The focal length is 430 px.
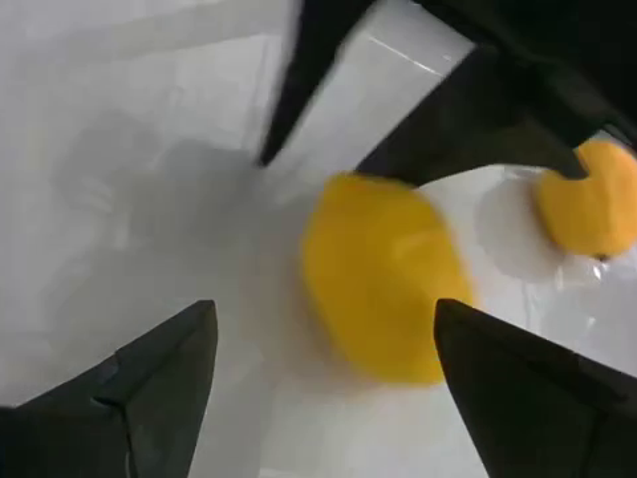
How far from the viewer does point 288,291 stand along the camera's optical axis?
14.0 centimetres

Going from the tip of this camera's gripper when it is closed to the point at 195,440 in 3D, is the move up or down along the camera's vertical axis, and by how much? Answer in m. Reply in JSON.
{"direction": "down", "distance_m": 0.022}

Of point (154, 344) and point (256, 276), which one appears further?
point (256, 276)

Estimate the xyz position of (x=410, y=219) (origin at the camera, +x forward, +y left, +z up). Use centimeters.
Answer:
(12.4, -2.6, 0.5)

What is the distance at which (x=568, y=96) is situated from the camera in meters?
0.115

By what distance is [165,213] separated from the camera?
0.126 m

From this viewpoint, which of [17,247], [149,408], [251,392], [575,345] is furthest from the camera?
[575,345]

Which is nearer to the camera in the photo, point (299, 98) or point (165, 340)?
point (165, 340)

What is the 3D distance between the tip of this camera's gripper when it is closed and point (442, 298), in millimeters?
30

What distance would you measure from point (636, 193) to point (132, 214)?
9.54 inches

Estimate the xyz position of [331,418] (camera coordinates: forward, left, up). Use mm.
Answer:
(131, -3, -55)

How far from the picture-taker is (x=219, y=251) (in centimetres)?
13.1

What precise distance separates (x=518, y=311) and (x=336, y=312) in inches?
4.81

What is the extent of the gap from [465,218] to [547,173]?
7.3cm

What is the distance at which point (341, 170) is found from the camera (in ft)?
0.582

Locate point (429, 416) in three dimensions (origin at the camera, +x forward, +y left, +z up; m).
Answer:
(0.154, -0.038, -0.062)

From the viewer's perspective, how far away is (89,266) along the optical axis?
0.354 ft

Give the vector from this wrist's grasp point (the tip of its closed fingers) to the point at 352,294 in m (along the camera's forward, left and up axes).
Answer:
(0.011, -0.008, 0.004)

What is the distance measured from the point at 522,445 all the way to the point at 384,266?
0.178 ft

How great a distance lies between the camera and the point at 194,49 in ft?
0.517

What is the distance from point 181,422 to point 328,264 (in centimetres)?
6.0

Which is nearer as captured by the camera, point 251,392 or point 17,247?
point 17,247

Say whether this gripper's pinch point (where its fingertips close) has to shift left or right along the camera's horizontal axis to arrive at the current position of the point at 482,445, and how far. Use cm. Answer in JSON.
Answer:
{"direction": "right", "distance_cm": 3.0}

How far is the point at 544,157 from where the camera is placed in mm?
120

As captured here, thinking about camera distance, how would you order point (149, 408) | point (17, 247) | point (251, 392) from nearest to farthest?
1. point (149, 408)
2. point (17, 247)
3. point (251, 392)

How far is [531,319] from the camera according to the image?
0.691 ft

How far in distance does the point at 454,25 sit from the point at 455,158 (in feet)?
0.653
